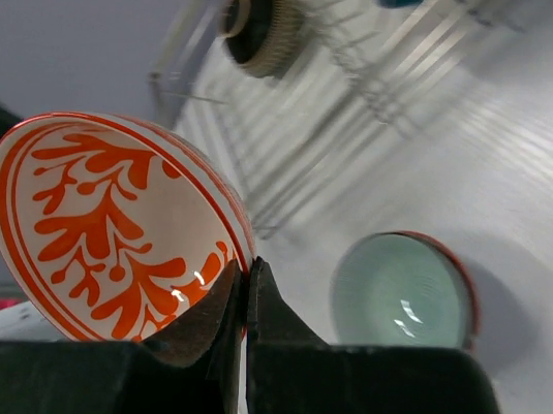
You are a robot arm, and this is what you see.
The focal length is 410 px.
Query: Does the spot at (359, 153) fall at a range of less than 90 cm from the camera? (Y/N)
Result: Y
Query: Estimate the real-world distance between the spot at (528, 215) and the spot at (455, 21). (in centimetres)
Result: Close to 18 cm.
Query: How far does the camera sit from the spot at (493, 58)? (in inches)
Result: Around 13 in.
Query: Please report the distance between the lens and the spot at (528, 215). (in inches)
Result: Estimated at 12 in.
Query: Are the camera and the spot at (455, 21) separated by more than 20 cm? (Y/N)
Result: Y
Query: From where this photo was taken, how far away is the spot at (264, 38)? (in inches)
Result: That's 19 in.
